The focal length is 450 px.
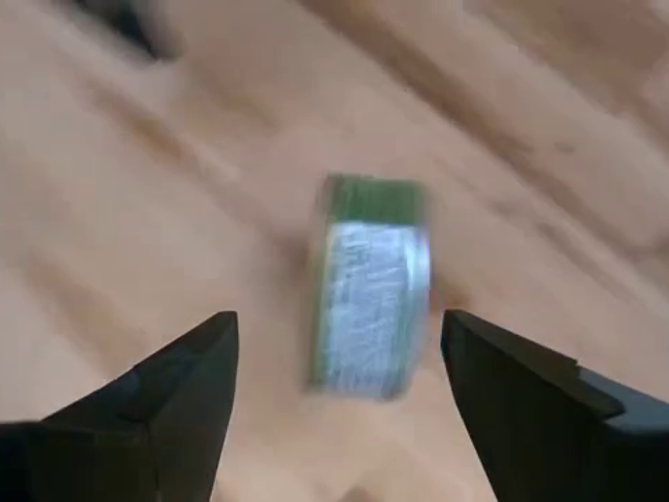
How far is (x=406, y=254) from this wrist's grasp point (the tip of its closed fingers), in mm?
40

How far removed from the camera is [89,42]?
0.742ft

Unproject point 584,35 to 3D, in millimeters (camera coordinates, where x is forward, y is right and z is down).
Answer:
(203, 109, -94)

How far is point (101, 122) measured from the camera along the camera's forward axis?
228 mm

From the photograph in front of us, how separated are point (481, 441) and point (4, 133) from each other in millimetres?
275

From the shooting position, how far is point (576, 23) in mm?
203

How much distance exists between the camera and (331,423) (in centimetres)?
22.7

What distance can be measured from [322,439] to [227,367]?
0.157m

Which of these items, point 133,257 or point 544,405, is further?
point 133,257

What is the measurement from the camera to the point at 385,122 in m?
0.214

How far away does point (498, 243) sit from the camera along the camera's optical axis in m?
0.213

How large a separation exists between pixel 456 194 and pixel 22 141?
0.230m

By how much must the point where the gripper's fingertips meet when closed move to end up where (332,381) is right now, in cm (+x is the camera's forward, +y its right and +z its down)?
(3.7, -0.4, 2.4)

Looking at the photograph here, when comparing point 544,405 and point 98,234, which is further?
point 98,234

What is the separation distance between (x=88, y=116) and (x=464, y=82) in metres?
0.190

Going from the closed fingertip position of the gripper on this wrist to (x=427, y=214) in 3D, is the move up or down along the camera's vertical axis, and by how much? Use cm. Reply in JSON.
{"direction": "up", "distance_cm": 3.6}

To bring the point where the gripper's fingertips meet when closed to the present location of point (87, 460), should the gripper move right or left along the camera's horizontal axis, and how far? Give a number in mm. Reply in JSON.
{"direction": "left", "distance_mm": 28}

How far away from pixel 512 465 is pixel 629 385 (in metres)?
0.169

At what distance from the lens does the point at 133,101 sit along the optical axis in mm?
226

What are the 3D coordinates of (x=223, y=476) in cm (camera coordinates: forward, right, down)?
(23.6, -5.9, 12.0)

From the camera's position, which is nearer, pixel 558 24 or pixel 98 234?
pixel 558 24

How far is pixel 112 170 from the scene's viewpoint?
0.753ft

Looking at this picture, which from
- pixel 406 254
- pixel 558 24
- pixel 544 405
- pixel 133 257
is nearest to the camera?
pixel 544 405

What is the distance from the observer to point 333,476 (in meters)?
0.229

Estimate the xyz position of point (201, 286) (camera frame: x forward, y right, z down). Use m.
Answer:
(0.229, -0.069, 0.018)

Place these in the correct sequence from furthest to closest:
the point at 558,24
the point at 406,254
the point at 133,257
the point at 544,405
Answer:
the point at 133,257
the point at 558,24
the point at 406,254
the point at 544,405

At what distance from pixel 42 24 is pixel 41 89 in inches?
1.35
